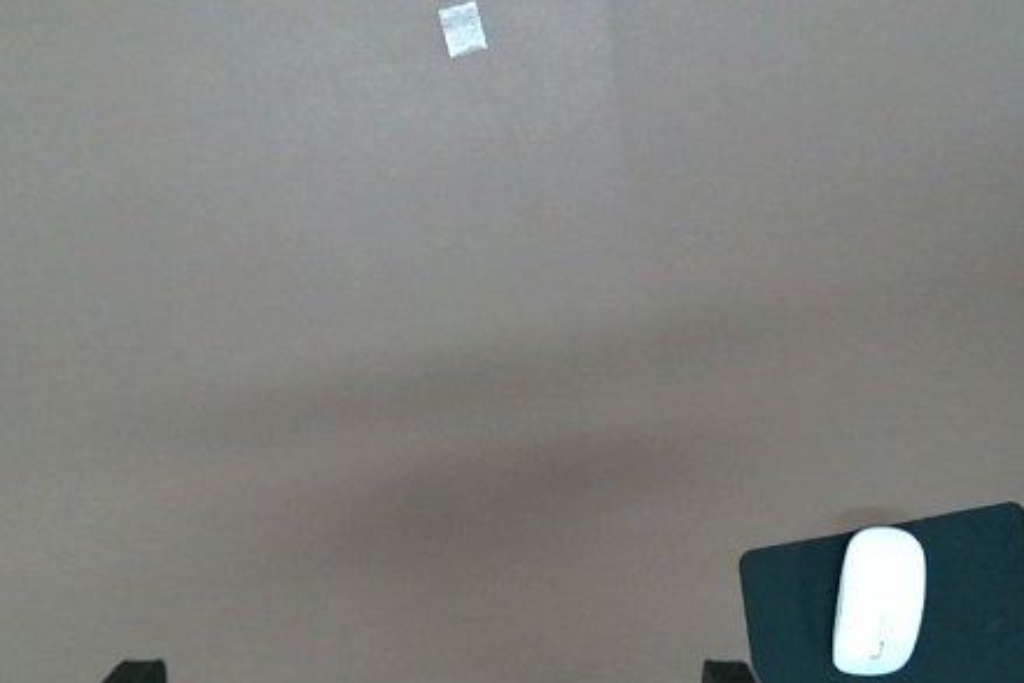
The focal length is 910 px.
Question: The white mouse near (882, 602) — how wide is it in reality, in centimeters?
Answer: 6.2 cm

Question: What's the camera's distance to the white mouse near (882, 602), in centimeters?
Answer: 63.2 cm

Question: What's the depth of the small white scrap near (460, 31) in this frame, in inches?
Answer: 22.4 in

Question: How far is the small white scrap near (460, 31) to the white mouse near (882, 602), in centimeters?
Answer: 48.4 cm

